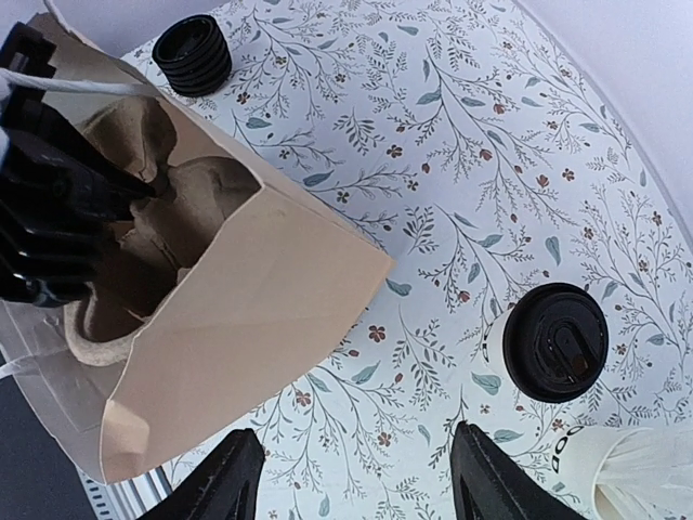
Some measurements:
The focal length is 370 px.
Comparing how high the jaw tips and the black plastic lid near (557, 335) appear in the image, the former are lower.
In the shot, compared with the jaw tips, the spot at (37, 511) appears lower.
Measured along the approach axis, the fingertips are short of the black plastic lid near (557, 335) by 118 mm.
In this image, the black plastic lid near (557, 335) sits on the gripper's right.
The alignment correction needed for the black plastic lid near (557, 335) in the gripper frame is 145 mm to the right and 58 mm down.
